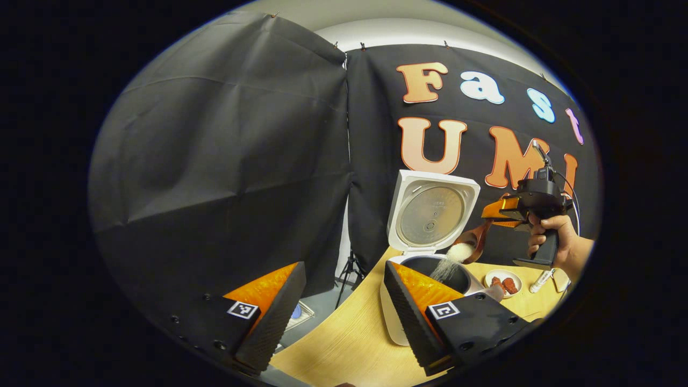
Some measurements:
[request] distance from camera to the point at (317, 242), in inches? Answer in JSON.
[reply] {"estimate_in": 31.8}
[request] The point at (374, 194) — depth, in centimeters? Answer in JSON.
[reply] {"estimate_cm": 93.9}
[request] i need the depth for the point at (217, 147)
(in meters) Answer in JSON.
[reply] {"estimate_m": 0.335}
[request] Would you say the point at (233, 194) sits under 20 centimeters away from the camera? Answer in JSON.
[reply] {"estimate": false}
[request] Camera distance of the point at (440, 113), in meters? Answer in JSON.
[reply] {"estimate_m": 0.631}
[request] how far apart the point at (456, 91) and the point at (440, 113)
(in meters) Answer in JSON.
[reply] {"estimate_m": 0.173}
